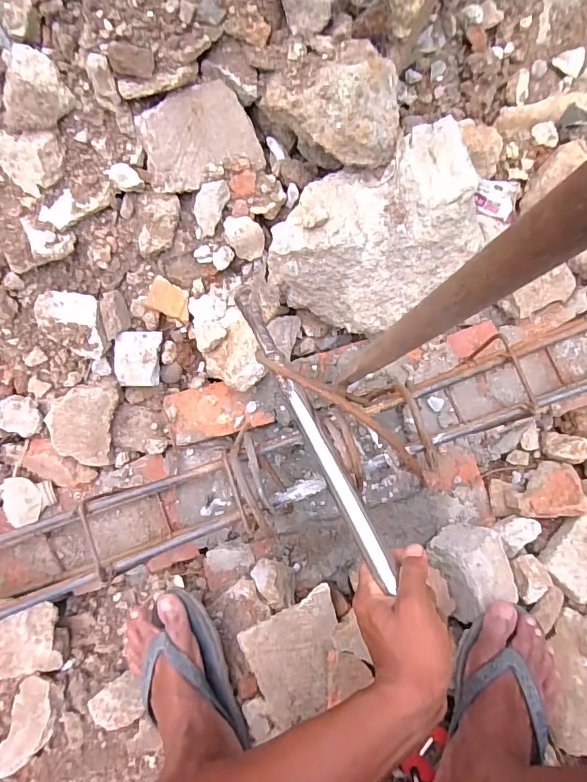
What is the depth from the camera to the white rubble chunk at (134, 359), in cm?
63.4
